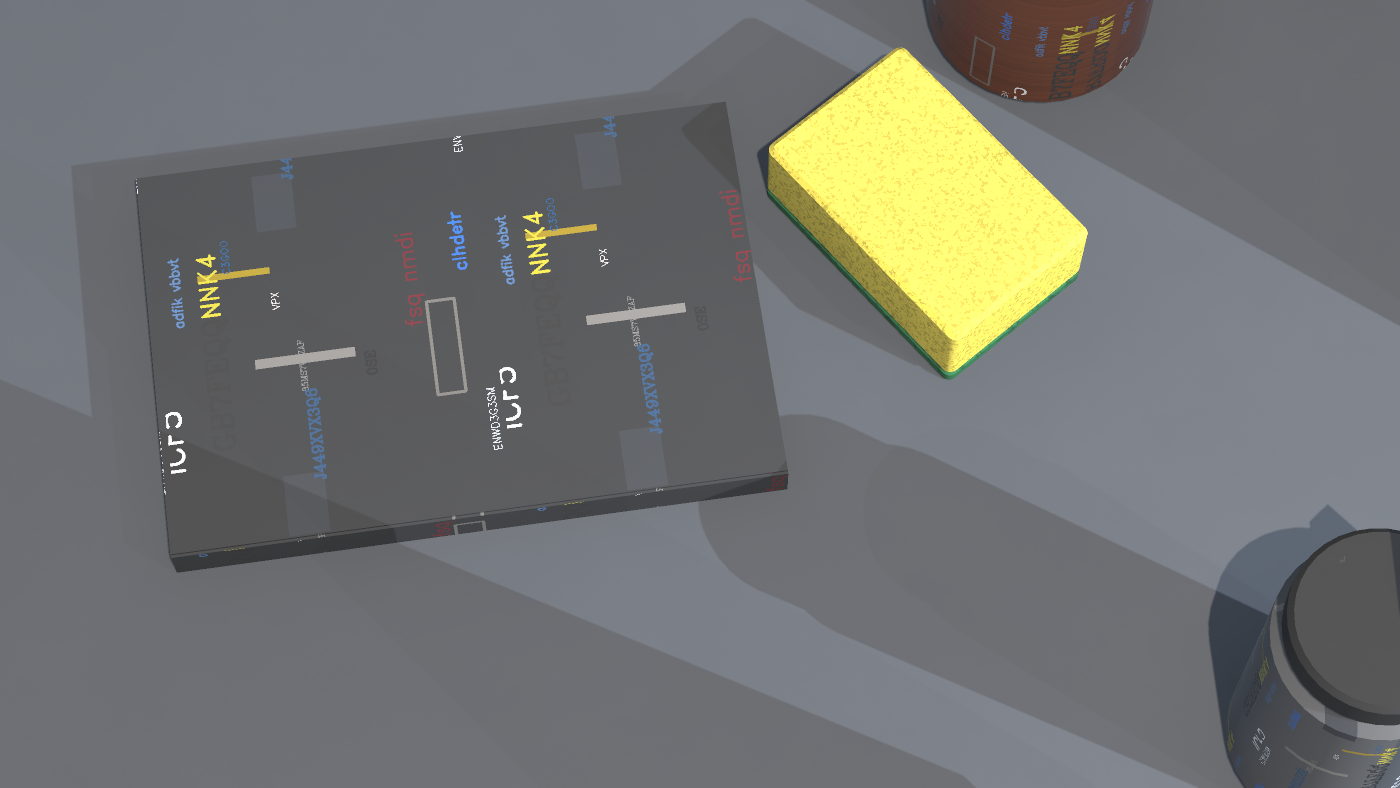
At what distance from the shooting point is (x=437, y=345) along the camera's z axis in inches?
49.40

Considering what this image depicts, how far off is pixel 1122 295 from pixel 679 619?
208mm

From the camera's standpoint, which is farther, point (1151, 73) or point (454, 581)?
point (1151, 73)

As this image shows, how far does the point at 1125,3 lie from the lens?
4.113 ft

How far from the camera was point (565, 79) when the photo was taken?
131.7 centimetres

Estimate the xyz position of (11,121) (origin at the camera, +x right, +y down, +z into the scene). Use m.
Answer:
(-0.262, -0.104, 1.310)

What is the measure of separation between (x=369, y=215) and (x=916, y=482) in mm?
226

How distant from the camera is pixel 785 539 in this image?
1.24 metres

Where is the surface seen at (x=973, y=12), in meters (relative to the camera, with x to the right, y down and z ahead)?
(0.101, -0.141, 1.266)

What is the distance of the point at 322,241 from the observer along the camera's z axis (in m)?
1.27

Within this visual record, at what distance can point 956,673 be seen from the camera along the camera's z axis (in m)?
1.22

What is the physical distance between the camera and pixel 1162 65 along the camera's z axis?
1.32 meters

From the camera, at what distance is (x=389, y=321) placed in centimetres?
125.9

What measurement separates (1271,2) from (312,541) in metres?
0.43

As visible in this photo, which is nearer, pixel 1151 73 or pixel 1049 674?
pixel 1049 674

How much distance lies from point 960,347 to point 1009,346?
1.46 inches
